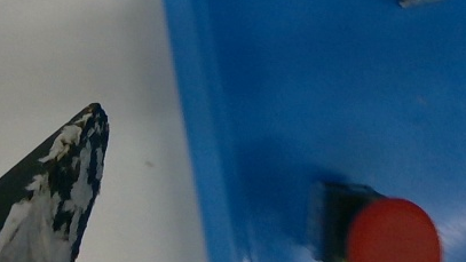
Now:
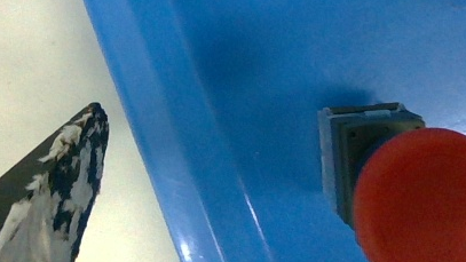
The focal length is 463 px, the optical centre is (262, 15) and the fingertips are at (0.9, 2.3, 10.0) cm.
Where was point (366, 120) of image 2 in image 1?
[350, 192]
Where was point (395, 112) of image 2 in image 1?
[369, 190]
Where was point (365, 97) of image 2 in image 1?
[346, 179]
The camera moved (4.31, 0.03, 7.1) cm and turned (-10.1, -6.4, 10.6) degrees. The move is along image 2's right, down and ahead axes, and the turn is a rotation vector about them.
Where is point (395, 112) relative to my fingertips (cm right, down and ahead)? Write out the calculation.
Match in image 1: (369, 190)
Lens distortion: small
Without the rotation = (369, 190) rotated by (10.1, 6.4, -10.6) degrees = (442, 80)
Disparity in x = 442 - 395 = 47 px
Pixels from centre = 442 - 262 = 180 px
Depth = (focal length * move right - pixels from centre * move ahead) / disparity = (463 * 4.31 - 180 * 7.1) / 47 = (1995.53 - 1278) / 47 = 717.53 / 47 = 15.3 cm
Right of the camera = (x - centre x) * depth / focal length = (395 - 262) * 15.3 / 463 = 4.4 cm
Down from the camera = (y - centre y) * depth / focal length = (112 - 15) * 15.3 / 463 = 3.2 cm
Offset = (right, down, depth) - fingertips = (4.4, 3.2, 15.3) - (0.9, 2.3, 10.0) = (3.5, 0.9, 5.3) cm
If I closed now, would that point be between the fingertips? no
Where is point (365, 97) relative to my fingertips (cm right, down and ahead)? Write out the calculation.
Match in image 1: (346, 179)
Lens distortion: small
Without the rotation = (346, 179) rotated by (10.1, 6.4, -10.6) degrees = (417, 73)
Disparity in x = 417 - 365 = 52 px
Pixels from centre = 417 - 262 = 155 px
Depth = (focal length * move right - pixels from centre * move ahead) / disparity = (463 * 4.31 - 155 * 7.1) / 52 = (1995.53 - 1100.5) / 52 = 895.03 / 52 = 17.2 cm
Right of the camera = (x - centre x) * depth / focal length = (365 - 262) * 17.2 / 463 = 3.8 cm
Down from the camera = (y - centre y) * depth / focal length = (97 - 15) * 17.2 / 463 = 3.0 cm
Offset = (right, down, depth) - fingertips = (3.8, 3.0, 17.2) - (0.9, 2.3, 10.0) = (2.9, 0.7, 7.2) cm
If I closed now, would that point be between the fingertips? no
